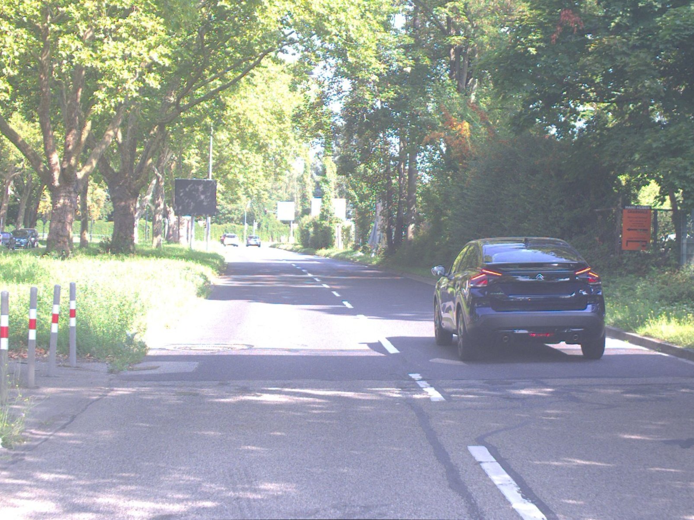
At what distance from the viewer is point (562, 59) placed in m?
28.7

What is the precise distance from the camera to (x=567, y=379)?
1576 centimetres

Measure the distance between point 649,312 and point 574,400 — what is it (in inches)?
337

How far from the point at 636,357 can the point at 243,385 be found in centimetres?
597

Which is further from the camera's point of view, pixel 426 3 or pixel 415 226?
pixel 415 226

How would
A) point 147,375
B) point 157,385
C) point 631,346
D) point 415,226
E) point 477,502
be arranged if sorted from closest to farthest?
point 477,502 → point 157,385 → point 147,375 → point 631,346 → point 415,226

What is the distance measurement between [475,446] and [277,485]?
223 cm

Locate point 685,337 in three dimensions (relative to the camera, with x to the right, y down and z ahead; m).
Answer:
(4.48, 1.02, 19.70)

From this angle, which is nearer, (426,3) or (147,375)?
(147,375)

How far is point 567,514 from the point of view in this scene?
820 cm

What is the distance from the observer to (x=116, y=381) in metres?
15.8

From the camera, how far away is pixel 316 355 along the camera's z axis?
63.7 ft

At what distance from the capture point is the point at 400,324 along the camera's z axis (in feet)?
82.9

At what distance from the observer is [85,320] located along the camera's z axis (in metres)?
17.4

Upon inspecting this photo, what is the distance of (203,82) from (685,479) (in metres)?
58.1

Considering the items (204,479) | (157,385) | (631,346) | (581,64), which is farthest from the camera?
(581,64)

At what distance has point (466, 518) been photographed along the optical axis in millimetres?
8054

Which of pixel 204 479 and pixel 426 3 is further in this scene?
pixel 426 3

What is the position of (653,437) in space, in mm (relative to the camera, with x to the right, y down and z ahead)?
(2306, 1329, 11199)

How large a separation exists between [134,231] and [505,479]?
5080 centimetres

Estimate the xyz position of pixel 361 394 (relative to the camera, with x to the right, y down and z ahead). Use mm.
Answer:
(146, 1286, 14317)

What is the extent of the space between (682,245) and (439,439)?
57.2 ft

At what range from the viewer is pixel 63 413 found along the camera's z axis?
12707 millimetres
